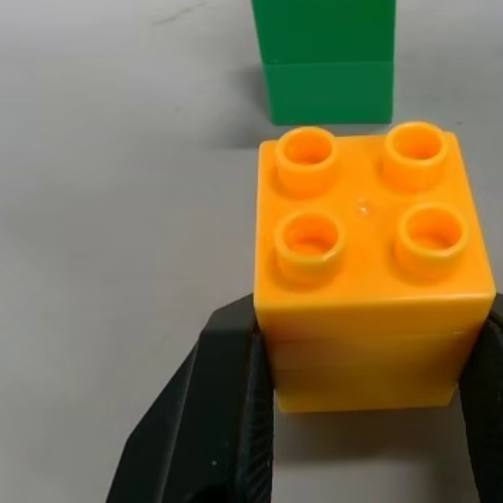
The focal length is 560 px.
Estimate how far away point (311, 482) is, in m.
0.085
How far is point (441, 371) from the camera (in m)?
0.089
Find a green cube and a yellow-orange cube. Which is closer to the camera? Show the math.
Green cube: pixel (327, 30), depth ≈ 12.1 cm
Yellow-orange cube: pixel (372, 270), depth ≈ 7.6 cm
Comparison: 7.6 < 12.1
Closer to the camera: yellow-orange cube
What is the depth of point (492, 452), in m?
0.079
